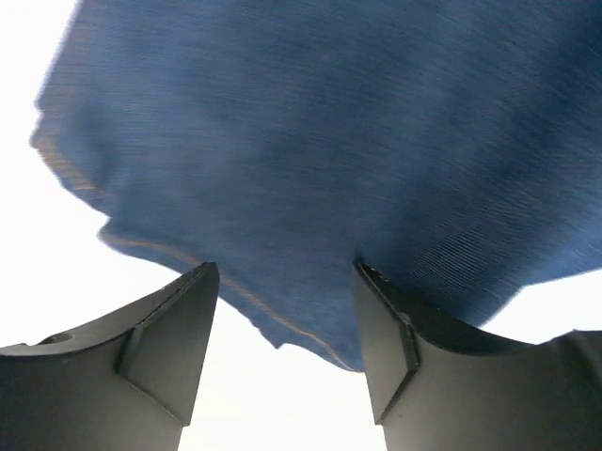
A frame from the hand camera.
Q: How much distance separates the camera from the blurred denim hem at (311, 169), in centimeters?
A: 12.9 centimeters.
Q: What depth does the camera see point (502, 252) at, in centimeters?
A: 12.3 centimeters.
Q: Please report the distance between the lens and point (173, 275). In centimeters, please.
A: 21.2 centimeters.
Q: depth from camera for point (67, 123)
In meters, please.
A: 0.149 meters.
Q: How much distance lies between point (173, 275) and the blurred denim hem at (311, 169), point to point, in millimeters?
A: 122 millimeters.
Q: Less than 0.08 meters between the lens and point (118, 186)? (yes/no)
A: No.
